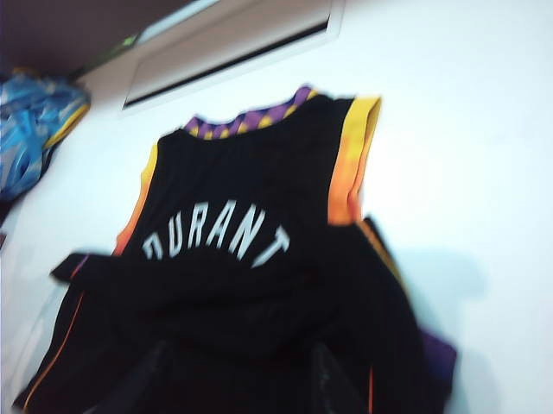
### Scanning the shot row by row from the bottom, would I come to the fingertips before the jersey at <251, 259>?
yes

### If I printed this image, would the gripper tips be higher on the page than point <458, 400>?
yes

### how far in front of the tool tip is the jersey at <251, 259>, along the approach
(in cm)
~19.1 cm

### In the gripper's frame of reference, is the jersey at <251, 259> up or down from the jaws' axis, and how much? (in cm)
down 12.5 cm

